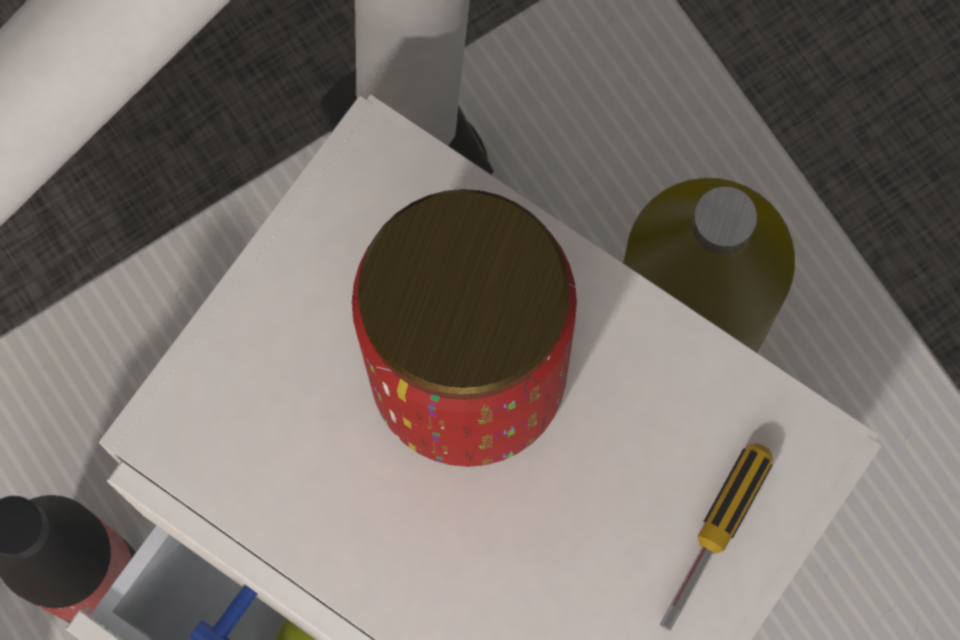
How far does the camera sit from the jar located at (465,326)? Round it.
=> 85 centimetres
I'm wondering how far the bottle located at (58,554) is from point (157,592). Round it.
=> 6 centimetres
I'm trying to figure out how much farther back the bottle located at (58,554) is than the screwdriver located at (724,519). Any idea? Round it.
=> 20 centimetres
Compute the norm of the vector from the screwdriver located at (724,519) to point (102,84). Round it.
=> 33 centimetres
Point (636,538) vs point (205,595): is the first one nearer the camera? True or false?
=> true
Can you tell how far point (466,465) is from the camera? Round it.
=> 98 centimetres
